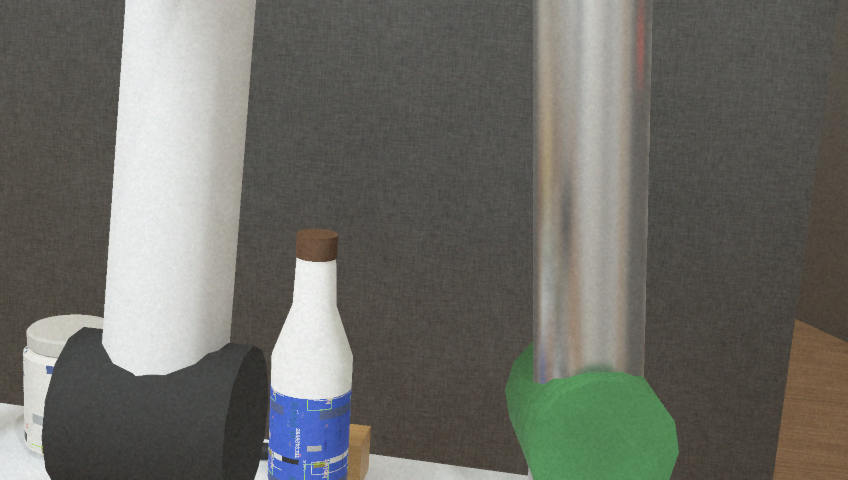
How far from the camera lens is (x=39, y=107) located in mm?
1499

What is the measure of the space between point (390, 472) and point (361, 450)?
56 millimetres

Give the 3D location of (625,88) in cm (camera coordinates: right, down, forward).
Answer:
(12.6, -9.5, 81.7)

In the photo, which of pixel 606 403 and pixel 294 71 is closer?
pixel 606 403

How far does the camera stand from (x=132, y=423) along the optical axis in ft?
2.163

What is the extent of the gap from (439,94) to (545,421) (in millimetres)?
623

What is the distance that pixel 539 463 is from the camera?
0.858 metres

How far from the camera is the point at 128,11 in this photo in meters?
0.668

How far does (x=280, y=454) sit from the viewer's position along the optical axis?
3.152ft

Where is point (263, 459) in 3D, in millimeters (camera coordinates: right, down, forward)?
(-136, 186, 1104)

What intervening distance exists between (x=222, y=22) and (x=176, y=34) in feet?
0.079

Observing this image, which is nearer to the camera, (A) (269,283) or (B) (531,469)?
(B) (531,469)

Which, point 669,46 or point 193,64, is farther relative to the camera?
point 669,46

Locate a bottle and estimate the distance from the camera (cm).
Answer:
[311, 372], 93.7 cm

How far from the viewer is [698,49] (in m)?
1.342

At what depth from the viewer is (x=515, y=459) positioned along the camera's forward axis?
4.887 ft

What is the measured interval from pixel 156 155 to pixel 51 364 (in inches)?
17.95

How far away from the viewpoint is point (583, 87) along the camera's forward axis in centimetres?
81.4
